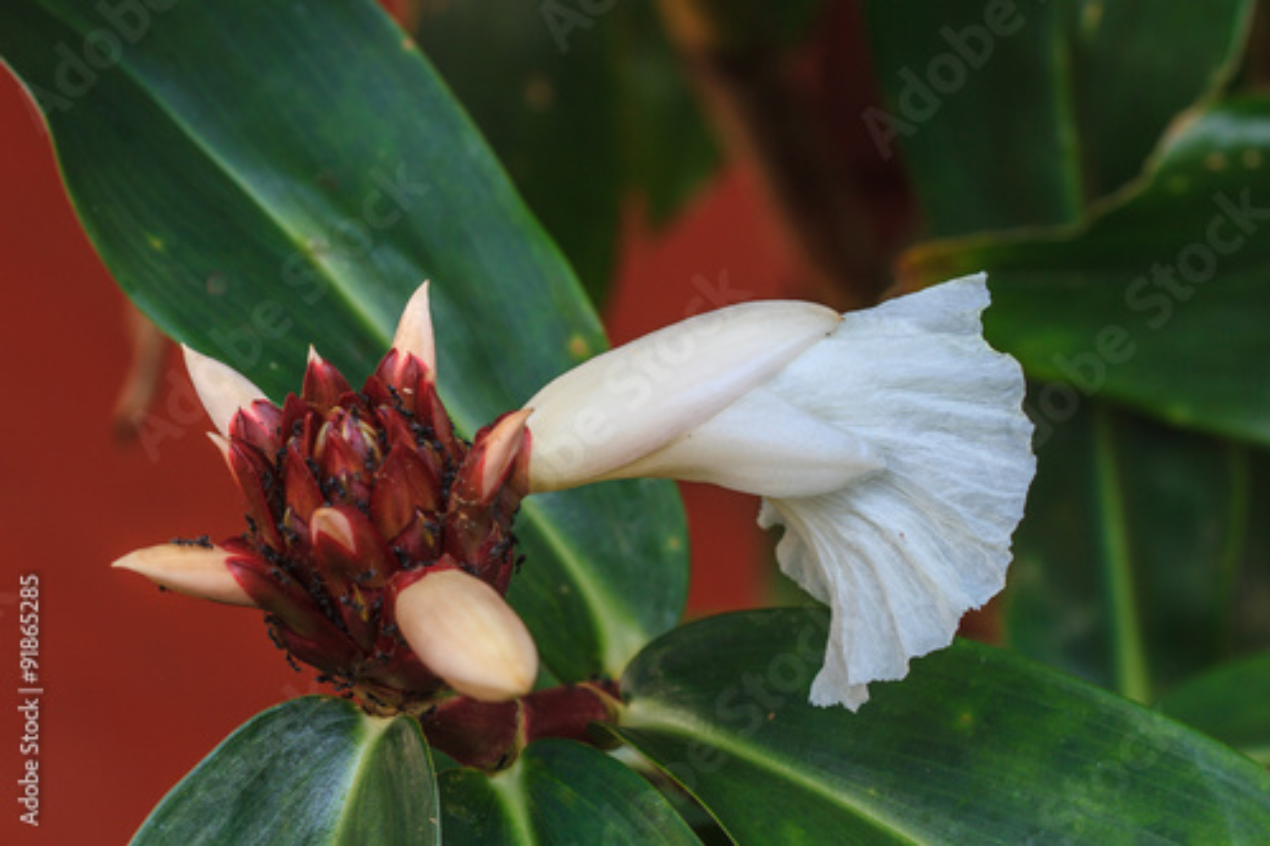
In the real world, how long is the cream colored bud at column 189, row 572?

Approx. 20 mm.

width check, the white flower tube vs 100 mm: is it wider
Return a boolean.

False

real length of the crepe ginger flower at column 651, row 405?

Approx. 135 mm.

